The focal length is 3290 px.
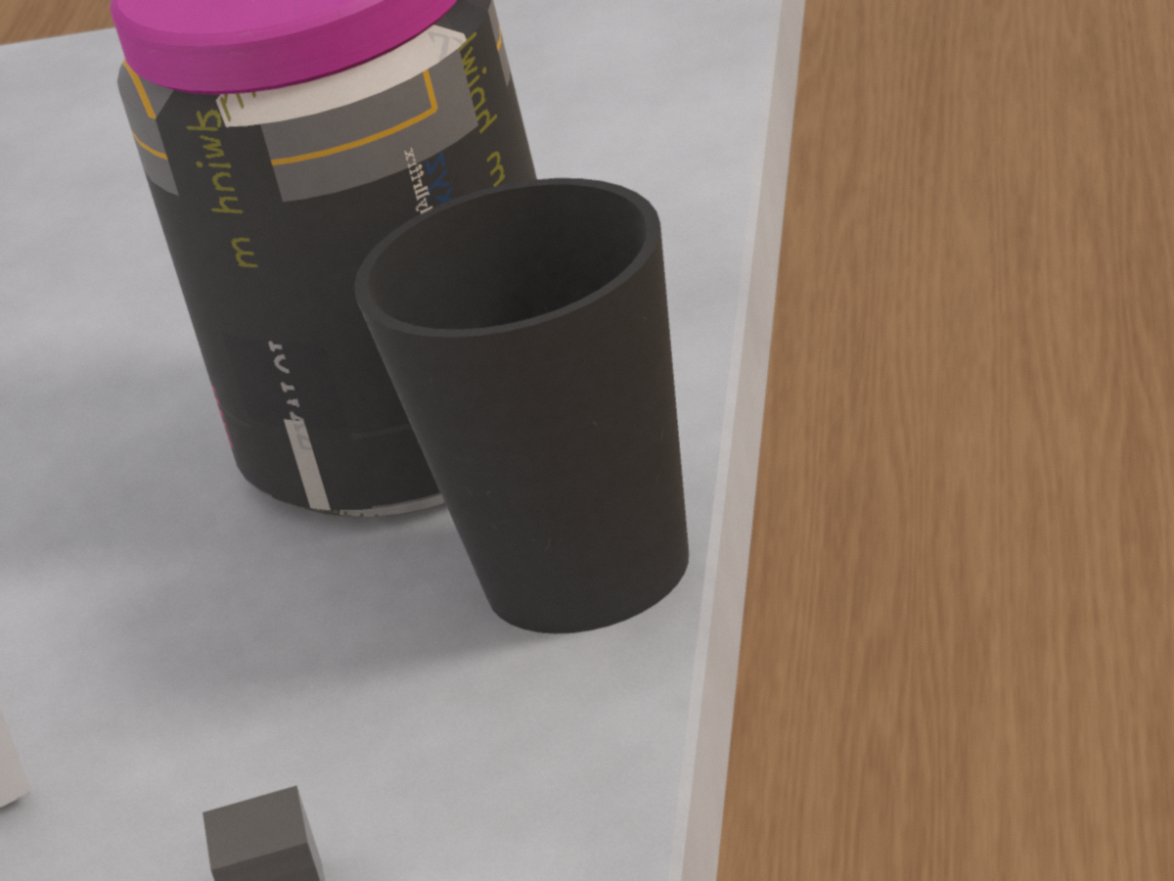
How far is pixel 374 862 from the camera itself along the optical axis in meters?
0.667

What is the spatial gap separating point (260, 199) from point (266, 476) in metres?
0.081

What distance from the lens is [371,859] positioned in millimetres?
668

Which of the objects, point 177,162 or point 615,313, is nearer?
point 615,313

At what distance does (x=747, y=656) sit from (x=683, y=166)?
3.695 feet

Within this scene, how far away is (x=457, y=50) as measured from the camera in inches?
28.80

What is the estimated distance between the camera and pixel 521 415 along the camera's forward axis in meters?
0.683

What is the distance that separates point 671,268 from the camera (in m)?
0.853

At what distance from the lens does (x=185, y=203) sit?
74.3 cm

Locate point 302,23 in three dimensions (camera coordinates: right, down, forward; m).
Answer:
(-0.062, -0.090, 0.712)

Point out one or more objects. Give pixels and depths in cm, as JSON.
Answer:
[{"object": "cup", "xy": [541, 394], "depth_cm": 68.0}]

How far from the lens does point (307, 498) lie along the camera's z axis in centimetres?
77.6

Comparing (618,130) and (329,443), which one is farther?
(618,130)

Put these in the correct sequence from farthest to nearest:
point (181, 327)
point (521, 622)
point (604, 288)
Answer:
point (181, 327) > point (521, 622) > point (604, 288)

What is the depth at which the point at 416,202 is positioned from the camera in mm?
735

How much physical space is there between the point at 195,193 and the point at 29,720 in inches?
4.88

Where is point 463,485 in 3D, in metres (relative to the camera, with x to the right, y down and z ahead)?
(-0.026, 0.010, 0.703)

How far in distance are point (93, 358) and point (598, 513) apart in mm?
225
